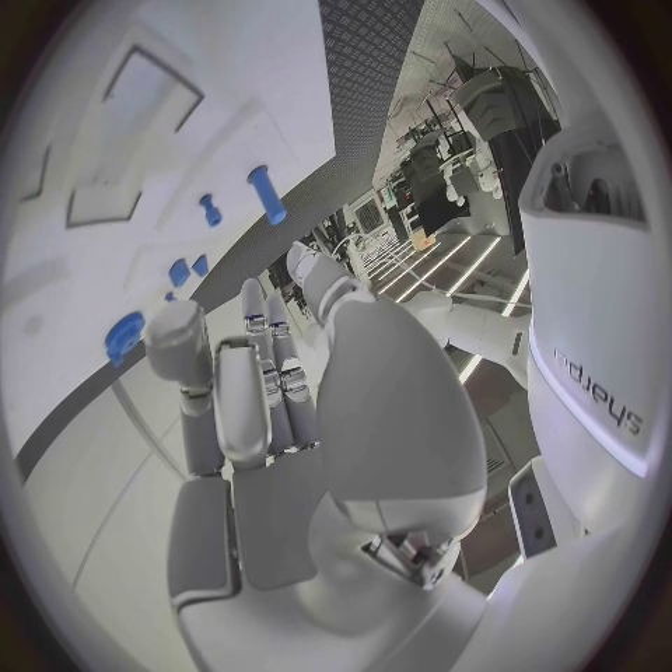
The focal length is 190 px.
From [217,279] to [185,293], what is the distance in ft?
0.323

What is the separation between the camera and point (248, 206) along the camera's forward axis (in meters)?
0.177

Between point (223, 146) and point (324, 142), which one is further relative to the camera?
point (324, 142)

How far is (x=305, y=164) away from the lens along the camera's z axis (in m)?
0.178

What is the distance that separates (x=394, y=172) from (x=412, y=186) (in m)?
0.429

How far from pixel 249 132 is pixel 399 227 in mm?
3303

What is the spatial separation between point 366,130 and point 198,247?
0.763 ft

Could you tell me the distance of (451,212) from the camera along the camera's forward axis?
2148 millimetres

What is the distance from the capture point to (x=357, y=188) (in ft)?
1.395

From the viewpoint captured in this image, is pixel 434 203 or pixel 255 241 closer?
pixel 255 241

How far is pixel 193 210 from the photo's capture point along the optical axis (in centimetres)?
11.6

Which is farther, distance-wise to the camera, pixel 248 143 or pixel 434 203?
pixel 434 203

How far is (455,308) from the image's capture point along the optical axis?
1.284 ft

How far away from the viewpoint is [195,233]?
0.142m

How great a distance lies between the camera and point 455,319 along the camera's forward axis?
38.1 centimetres

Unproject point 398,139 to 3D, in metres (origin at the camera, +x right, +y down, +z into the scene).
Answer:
(0.782, -1.770, 1.598)

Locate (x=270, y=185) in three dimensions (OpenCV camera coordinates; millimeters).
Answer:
(-48, -100, 134)

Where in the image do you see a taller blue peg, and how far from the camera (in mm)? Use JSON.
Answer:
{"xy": [266, 195], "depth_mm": 132}

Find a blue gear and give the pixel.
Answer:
[122,335]
